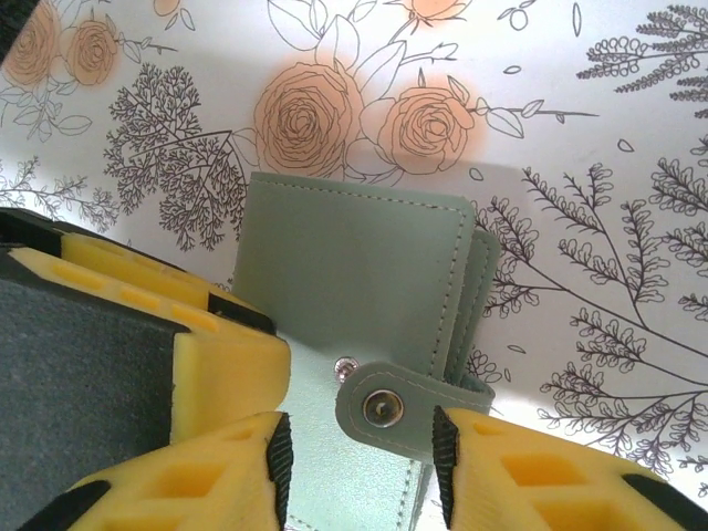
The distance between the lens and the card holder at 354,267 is 11.9 cm.
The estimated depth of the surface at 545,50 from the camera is 11.6 cm.
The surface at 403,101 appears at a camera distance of 13.1 cm.
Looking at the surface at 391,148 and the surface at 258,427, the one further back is the surface at 391,148.
